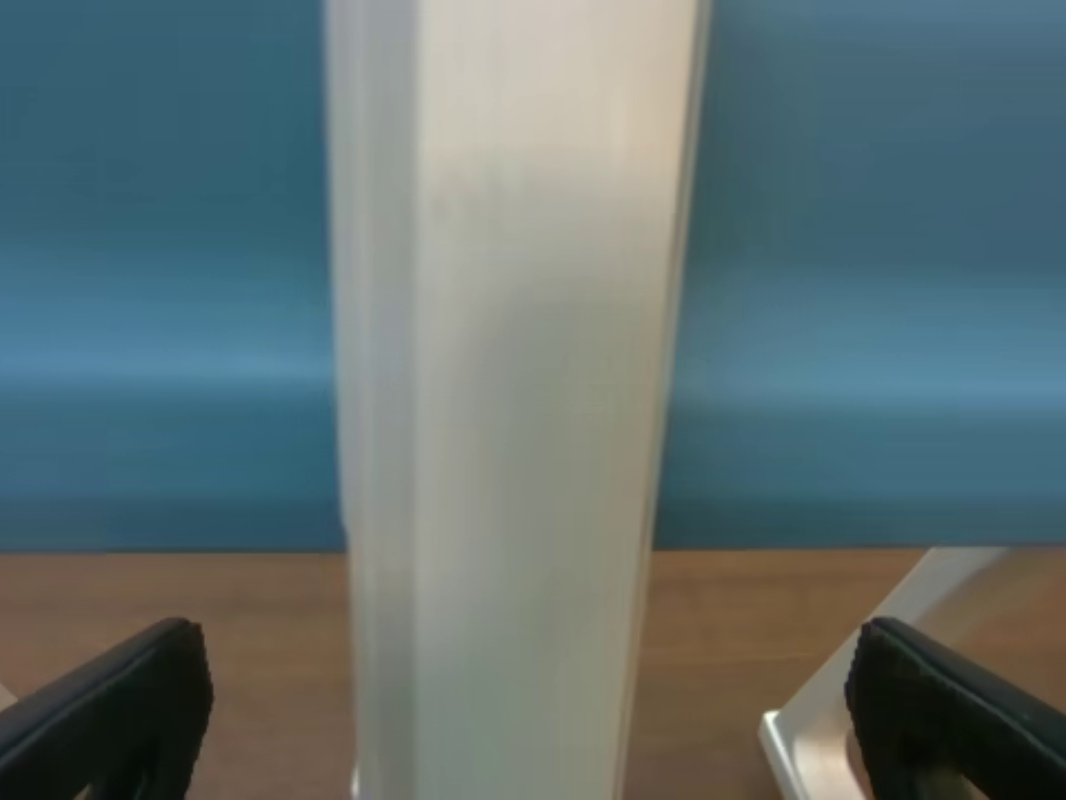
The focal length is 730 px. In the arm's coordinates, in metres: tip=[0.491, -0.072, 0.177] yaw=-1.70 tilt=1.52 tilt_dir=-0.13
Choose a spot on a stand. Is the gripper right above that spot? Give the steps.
Stand: at (978, 290)
Going straight down, the gripper lands: below the image
Error right in the image ≈ 0.054 m
Error up in the image ≈ 0.020 m
Image right, in the arm's axes = (cos(yaw), sin(yaw)) = (cos(-1.70), sin(-1.70)) = (-0.129, -0.992)
Image up, in the arm's axes = (-sin(yaw), cos(yaw)) = (0.992, -0.129)
Move = error right × image right + error up × image up = 0.054 × (-0.129, -0.992) + 0.020 × (0.992, -0.129) = (0.013, -0.056) m
Target = tip + move = (0.491, -0.072) + (0.013, -0.056) = (0.504, -0.128) m
Distance to move = √(0.013² + (-0.056)²) = 0.057 m
Lined up (within 0.02 m)? 0.057 ≥ 0.02, so no
